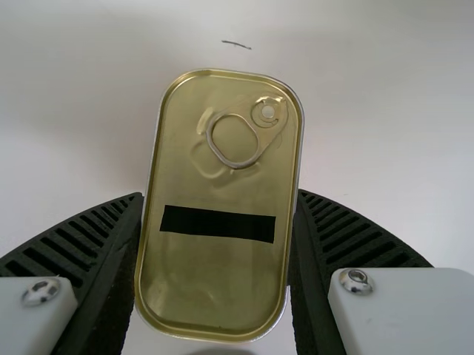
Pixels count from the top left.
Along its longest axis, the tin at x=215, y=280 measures 0.105 m.
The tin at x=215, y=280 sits 0.110 m from the camera.
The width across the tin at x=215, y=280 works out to 0.058 m.
